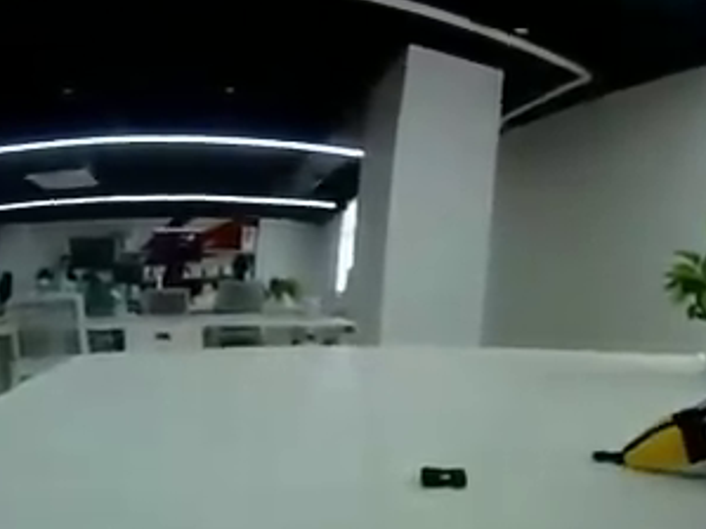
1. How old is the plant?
Can't tell from the photo.
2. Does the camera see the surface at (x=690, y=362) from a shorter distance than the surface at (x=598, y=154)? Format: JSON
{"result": true}
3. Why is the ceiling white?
The ceiling is actually black, with white light strips on it.
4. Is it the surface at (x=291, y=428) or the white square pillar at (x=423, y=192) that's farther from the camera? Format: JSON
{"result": "white square pillar at (x=423, y=192)"}
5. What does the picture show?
An office with a white tabletop in front holding a small black object and a yellow-and-black pointed item, with a pillar, desks and chairs behind.
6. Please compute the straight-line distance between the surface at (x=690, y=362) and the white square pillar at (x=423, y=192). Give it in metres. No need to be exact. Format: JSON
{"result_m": 2.4}
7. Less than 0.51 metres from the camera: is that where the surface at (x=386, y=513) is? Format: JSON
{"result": true}
